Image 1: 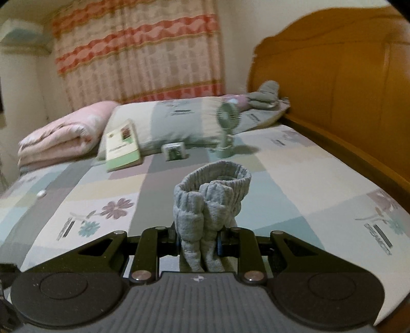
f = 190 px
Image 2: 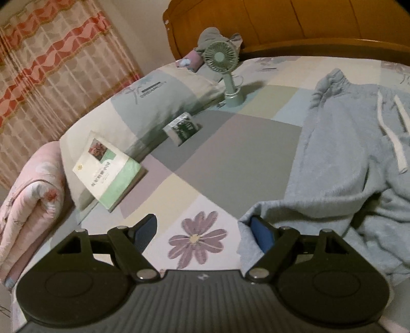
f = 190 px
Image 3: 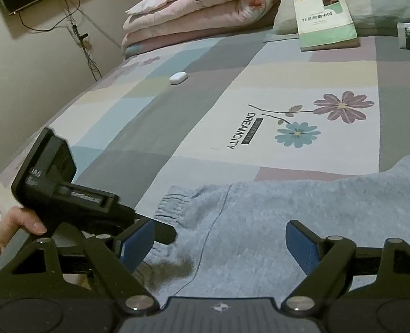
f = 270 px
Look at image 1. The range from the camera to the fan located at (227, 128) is 678 mm.
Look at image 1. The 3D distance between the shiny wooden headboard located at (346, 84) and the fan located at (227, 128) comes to 507 mm.
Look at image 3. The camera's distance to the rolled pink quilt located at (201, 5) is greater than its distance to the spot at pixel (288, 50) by 277 mm.
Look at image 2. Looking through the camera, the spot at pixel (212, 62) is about 505 mm away.
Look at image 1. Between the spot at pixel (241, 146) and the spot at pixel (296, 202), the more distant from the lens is the spot at pixel (241, 146).
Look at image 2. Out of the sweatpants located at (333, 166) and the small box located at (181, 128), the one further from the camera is the small box.
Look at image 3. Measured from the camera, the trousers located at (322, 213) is 267 mm away.
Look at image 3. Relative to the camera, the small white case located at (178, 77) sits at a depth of 774 mm.
